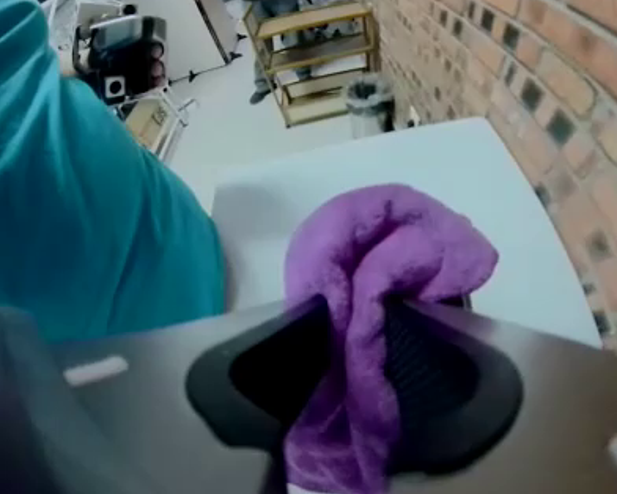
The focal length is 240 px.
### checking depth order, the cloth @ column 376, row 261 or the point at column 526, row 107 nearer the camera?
the cloth @ column 376, row 261

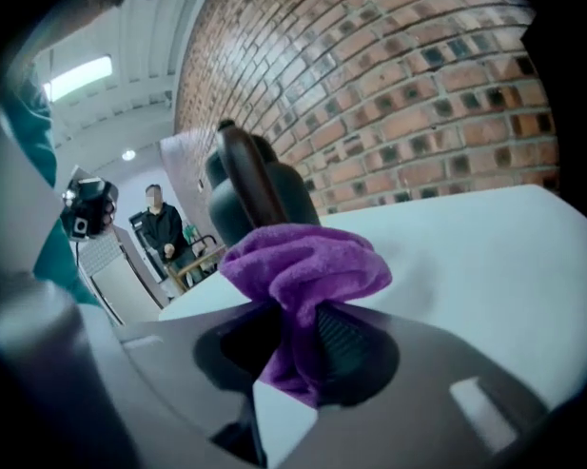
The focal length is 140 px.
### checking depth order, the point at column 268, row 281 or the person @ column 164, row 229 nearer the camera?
the point at column 268, row 281

